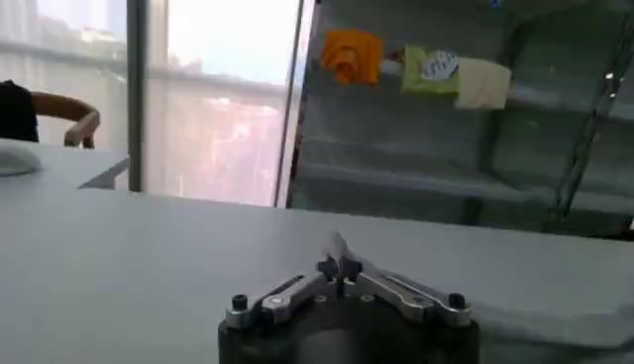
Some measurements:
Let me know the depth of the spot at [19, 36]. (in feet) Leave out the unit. 4.6
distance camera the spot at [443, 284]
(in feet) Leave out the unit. 1.3
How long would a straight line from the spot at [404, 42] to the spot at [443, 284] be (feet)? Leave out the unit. 4.1
